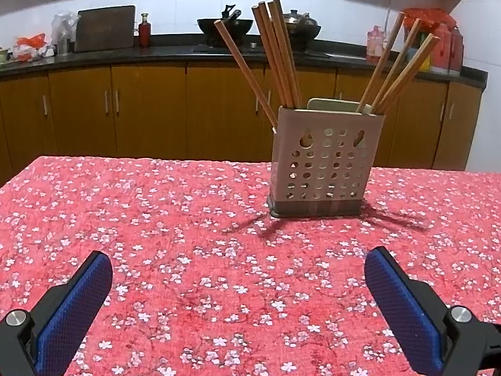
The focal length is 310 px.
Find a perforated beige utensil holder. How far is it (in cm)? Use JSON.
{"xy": [323, 145], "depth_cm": 34.8}
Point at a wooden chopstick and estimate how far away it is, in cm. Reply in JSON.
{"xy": [224, 33], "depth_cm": 27.7}
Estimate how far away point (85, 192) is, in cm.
40.7
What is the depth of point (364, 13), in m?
1.841
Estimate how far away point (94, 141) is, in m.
1.476
